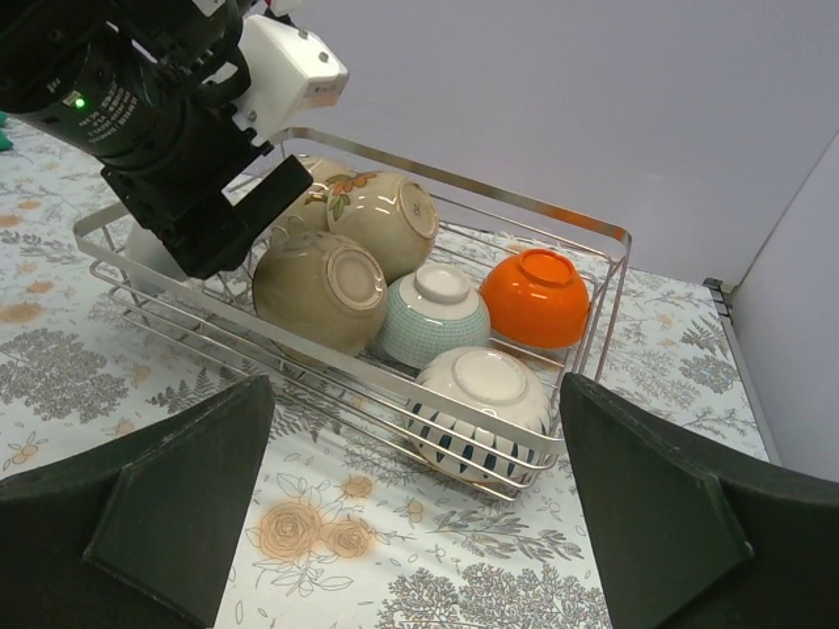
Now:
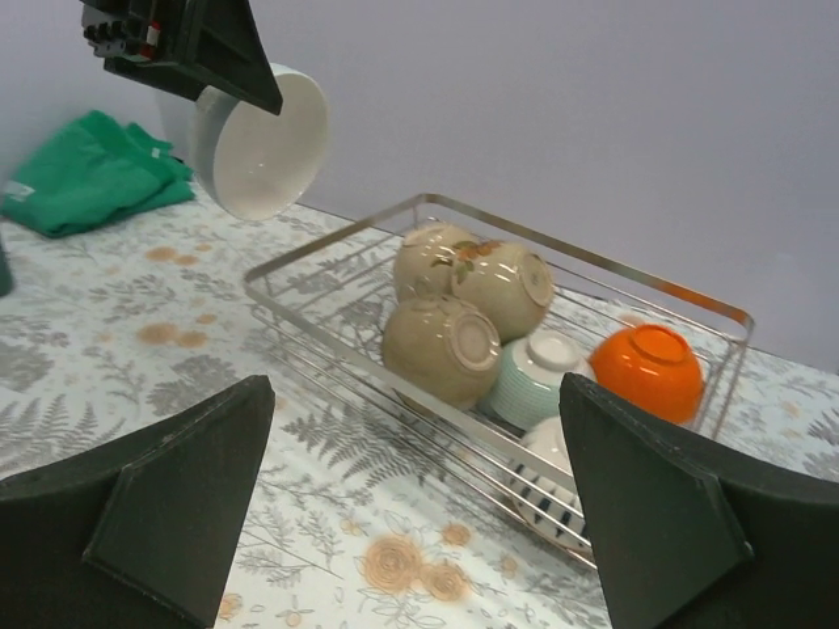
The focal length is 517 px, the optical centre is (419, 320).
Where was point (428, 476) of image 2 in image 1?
[321, 430]
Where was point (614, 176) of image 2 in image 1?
[490, 101]
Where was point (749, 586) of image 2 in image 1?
on the gripper
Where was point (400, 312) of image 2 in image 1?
[270, 255]
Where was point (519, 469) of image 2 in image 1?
[417, 409]
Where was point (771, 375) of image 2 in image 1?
[647, 291]
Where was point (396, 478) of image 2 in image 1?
[287, 438]
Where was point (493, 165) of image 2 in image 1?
[365, 95]
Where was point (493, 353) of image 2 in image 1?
[378, 289]
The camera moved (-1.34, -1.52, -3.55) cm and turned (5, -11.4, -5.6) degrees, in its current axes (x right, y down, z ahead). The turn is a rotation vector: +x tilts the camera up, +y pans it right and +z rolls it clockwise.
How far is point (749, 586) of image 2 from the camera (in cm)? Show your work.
Match in image 1: it moves with the camera, so can't triangulate
Depth ~ 6.4 cm
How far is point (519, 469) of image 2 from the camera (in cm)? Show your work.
Match in image 1: (417, 409)
Lens distortion: small
With the camera's turn undone = (417, 409) rotated by (-5, 11.4, 5.6) degrees = (511, 463)
Shift in x = 511 - 519 = -8 px, too small to triangulate
Depth ~ 38.8 cm
